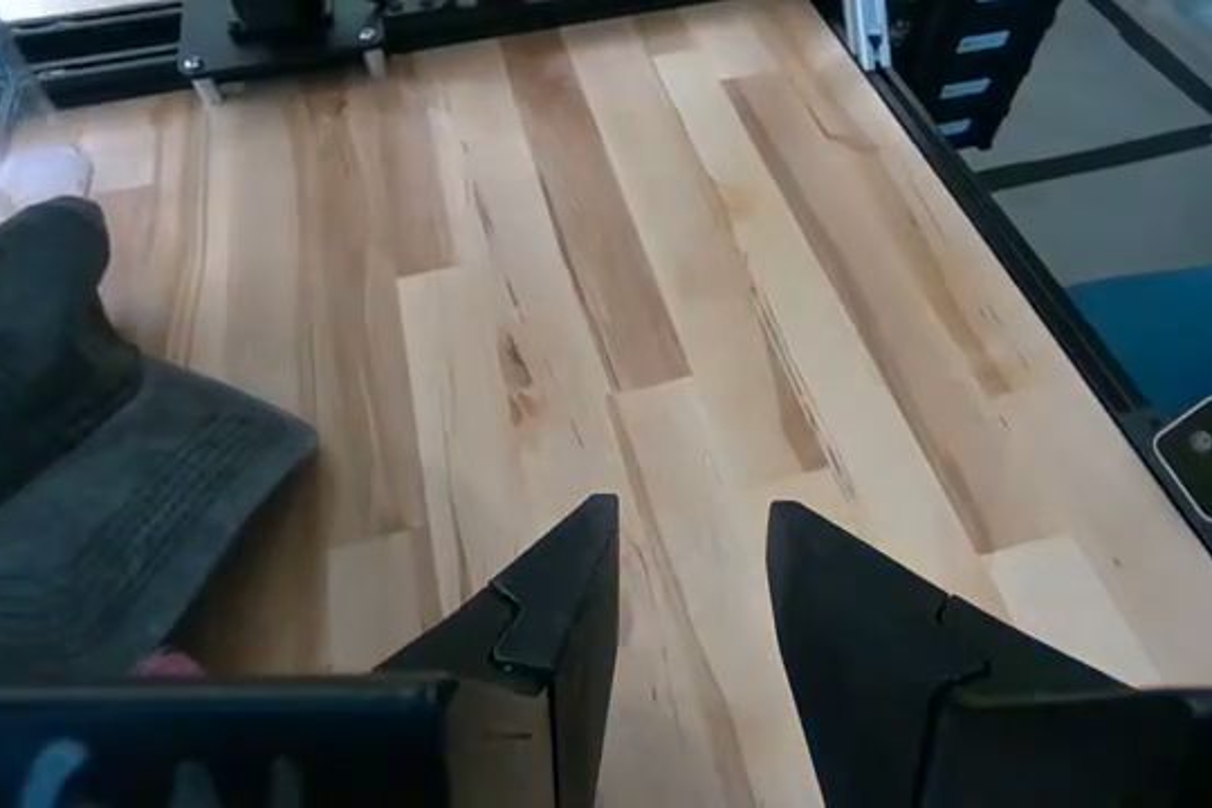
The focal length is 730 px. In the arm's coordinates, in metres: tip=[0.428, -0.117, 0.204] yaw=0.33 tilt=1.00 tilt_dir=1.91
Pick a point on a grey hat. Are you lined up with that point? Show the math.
Grey hat: at (104, 461)
Going straight down, the gripper lands at: (684, 784)
Error right in the picture ≈ -0.210 m
Error up in the picture ≈ 0.094 m
Picture right, in the arm's axes = (cos(yaw), sin(yaw)) = (cos(0.33), sin(0.33)) = (0.946, 0.324)
Picture up, in the arm's axes = (-sin(yaw), cos(yaw)) = (-0.324, 0.946)
Move = error right × picture right + error up × picture up = -0.210 × (0.946, 0.324) + 0.094 × (-0.324, 0.946) = (-0.229, 0.021) m
Target = tip + move = (0.428, -0.117) + (-0.229, 0.021) = (0.199, -0.096) m
Distance to move = √((-0.229)² + 0.021²) = 0.230 m
Lined up (within 0.02 m)? 0.230 ≥ 0.02, so no
